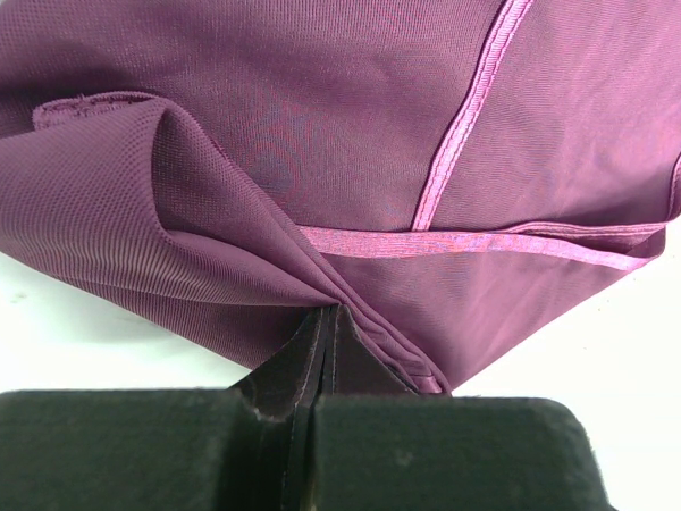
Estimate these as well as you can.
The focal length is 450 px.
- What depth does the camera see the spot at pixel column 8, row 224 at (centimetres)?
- Approx. 8.3 centimetres.
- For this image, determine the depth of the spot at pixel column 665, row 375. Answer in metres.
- Approx. 0.470 metres.
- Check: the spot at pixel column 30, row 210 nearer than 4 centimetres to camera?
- No.
